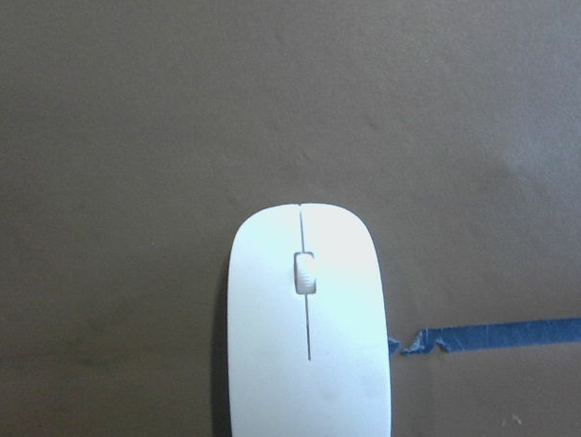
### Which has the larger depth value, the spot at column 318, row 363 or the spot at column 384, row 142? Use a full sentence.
Given the spot at column 318, row 363 and the spot at column 384, row 142, the farther one from the lens is the spot at column 384, row 142.

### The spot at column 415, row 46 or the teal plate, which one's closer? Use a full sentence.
This image doesn't seem to have a teal plate in it.

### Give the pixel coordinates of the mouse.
column 305, row 341

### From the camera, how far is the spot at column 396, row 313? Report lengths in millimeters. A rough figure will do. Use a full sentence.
In camera coordinates, the spot at column 396, row 313 has a depth of 178 millimetres.

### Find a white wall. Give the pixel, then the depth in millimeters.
The camera can't see the white wall from here.

